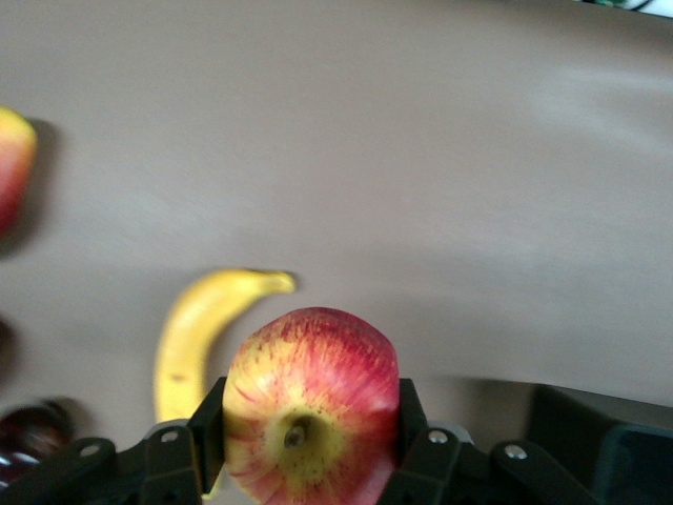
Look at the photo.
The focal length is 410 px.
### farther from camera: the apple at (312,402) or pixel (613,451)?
Between the apple at (312,402) and pixel (613,451), the more distant from the lens is pixel (613,451).

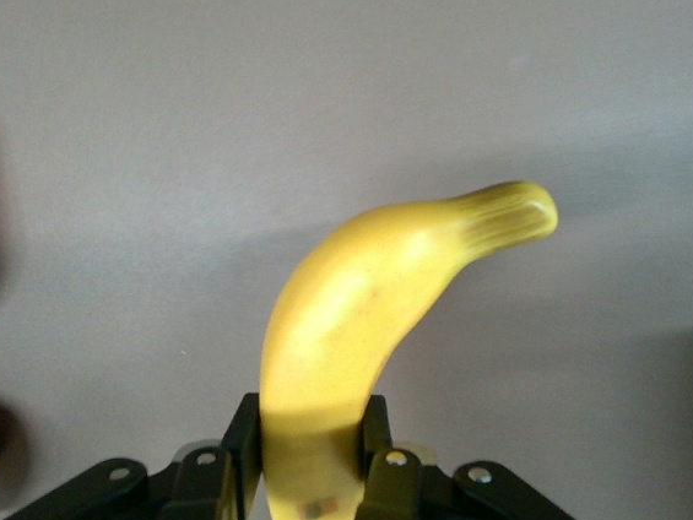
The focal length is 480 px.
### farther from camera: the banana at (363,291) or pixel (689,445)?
Between the banana at (363,291) and pixel (689,445), the more distant from the lens is pixel (689,445).

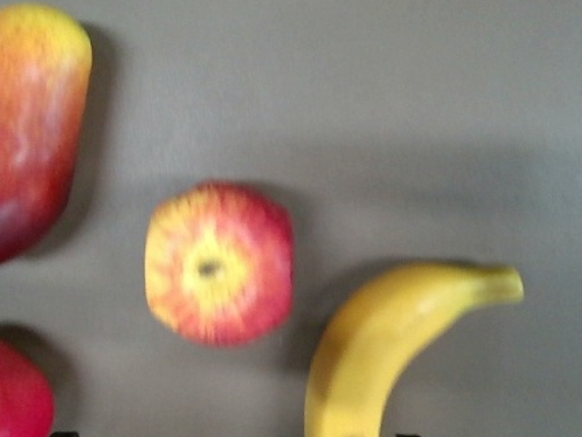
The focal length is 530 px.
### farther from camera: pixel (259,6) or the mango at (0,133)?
Between pixel (259,6) and the mango at (0,133), the more distant from the lens is pixel (259,6).

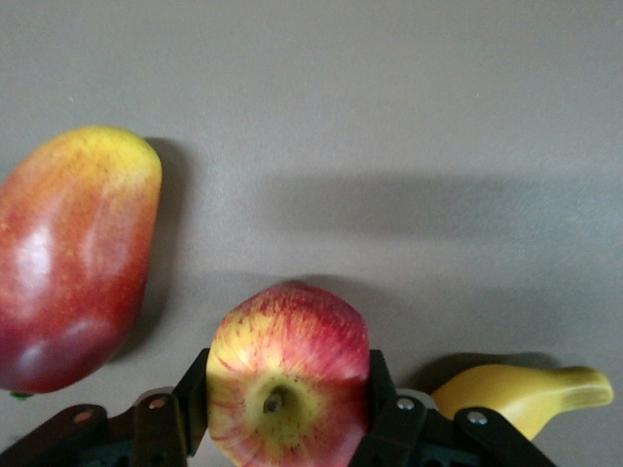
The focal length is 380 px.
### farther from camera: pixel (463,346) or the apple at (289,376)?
Between pixel (463,346) and the apple at (289,376), the more distant from the lens is pixel (463,346).

